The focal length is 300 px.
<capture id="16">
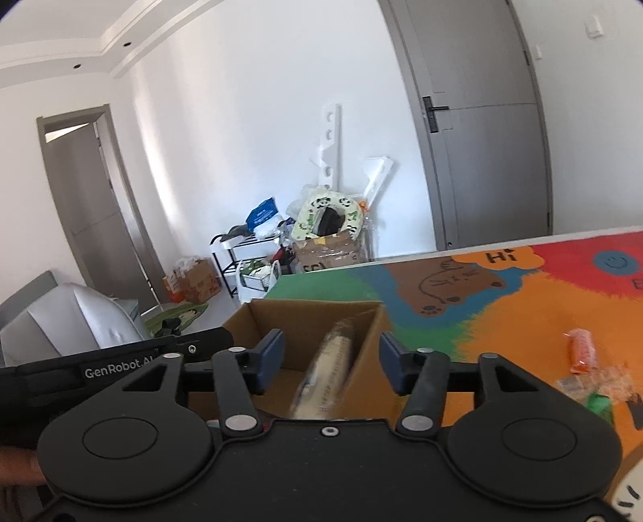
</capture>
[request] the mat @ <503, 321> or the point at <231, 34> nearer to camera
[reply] the mat @ <503, 321>
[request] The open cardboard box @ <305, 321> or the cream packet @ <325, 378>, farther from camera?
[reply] the open cardboard box
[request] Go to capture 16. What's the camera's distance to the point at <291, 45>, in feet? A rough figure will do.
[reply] 5 ft
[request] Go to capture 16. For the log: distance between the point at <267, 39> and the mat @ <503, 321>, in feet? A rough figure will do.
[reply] 7 ft
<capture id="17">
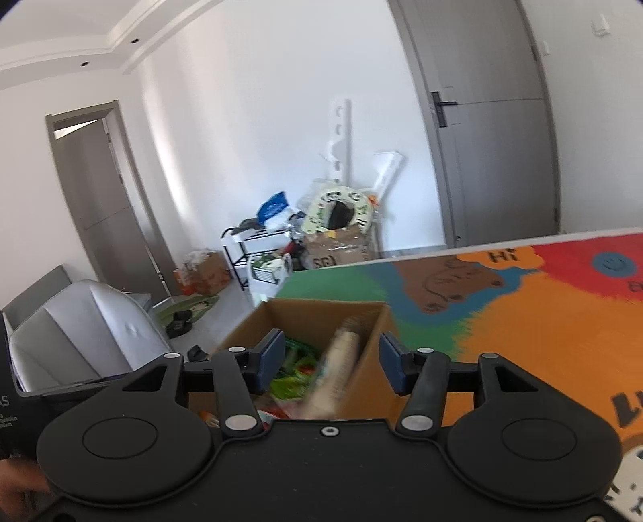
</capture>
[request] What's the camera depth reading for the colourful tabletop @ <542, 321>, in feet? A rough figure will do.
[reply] 1 ft
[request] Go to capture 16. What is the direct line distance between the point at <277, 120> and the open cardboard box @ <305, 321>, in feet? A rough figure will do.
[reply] 6 ft
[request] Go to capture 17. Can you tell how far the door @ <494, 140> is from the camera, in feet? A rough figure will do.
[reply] 5 ft
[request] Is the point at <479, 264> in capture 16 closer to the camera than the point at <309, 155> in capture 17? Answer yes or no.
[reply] yes
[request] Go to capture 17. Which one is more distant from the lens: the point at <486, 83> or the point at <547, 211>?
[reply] the point at <547, 211>
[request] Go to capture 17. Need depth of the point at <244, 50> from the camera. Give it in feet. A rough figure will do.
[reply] 5 ft
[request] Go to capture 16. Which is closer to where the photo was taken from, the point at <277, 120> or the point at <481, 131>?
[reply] the point at <481, 131>
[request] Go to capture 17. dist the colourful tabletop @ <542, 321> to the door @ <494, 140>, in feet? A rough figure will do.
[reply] 5 ft
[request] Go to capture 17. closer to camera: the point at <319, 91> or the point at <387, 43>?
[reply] the point at <387, 43>
